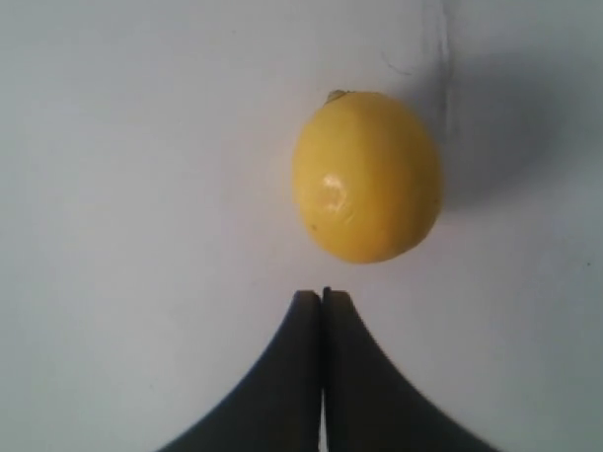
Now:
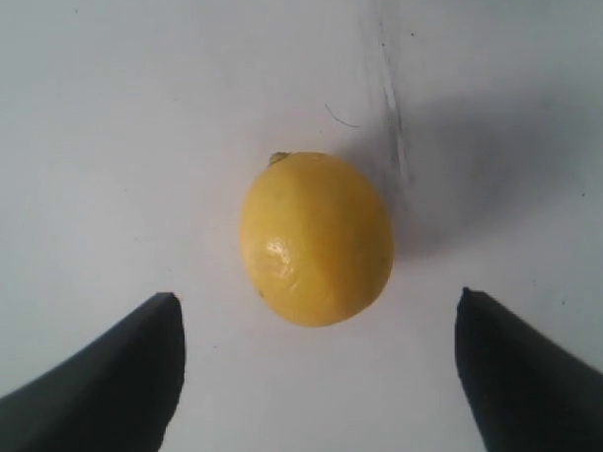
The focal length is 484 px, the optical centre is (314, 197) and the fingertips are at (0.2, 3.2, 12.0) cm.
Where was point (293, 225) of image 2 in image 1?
[353, 160]
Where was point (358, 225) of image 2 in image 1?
[417, 163]
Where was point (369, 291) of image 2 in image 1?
[419, 230]
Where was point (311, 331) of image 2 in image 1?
[357, 268]
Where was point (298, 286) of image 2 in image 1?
[353, 220]
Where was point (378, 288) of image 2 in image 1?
[426, 229]
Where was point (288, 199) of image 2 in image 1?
[348, 135]
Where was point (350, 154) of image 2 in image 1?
[400, 101]
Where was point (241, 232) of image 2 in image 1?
[296, 166]
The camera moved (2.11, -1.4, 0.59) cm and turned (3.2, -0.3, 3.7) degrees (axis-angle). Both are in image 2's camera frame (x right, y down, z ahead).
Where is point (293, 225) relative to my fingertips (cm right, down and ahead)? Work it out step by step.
In image 1: (353, 160)
Lens distortion: small
Without the rotation = (353, 160) rotated by (-3.2, 0.3, -3.7) degrees = (354, 185)
Shift in x = 354 - 293 = 61 px
Pixels from centre = 354 - 314 = 40 px
Depth = (focal length * move right - pixels from centre * move ahead) / shift = (484 * 2.11 - 40 * 0.59) / 61 = (1021.24 - 23.6) / 61 = 997.64 / 61 = 16.4 cm
Right of the camera = (x - centre x) * depth / focal length = (293 - 314) * 16.4 / 484 = -0.7 cm
Down from the camera = (y - centre y) * depth / focal length = (225 - 197) * 16.4 / 484 = 0.9 cm
From the fingertips = (right, down, depth) - fingertips = (-0.7, 0.9, 16.4) - (0.2, 3.2, 12.0) = (-0.9, -2.3, 4.4) cm
Between the fingers? no
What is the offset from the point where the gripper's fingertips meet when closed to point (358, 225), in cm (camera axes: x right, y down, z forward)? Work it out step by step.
In image 1: (417, 163)
Lens distortion: small
Without the rotation = (417, 163) rotated by (-3.2, 0.3, -3.7) degrees = (418, 183)
Shift in x = 418 - 358 = 60 px
Pixels from centre = 418 - 314 = 104 px
Depth = (focal length * move right - pixels from centre * move ahead) / shift = (484 * 2.11 - 104 * 0.59) / 60 = (1021.24 - 61.36) / 60 = 959.88 / 60 = 16.0 cm
Right of the camera = (x - centre x) * depth / focal length = (358 - 314) * 16.0 / 484 = 1.5 cm
Down from the camera = (y - centre y) * depth / focal length = (225 - 197) * 16.0 / 484 = 0.9 cm
From the fingertips = (right, down, depth) - fingertips = (1.5, 0.9, 16.0) - (0.2, 3.2, 12.0) = (1.3, -2.3, 4.0) cm
Between the fingers? no
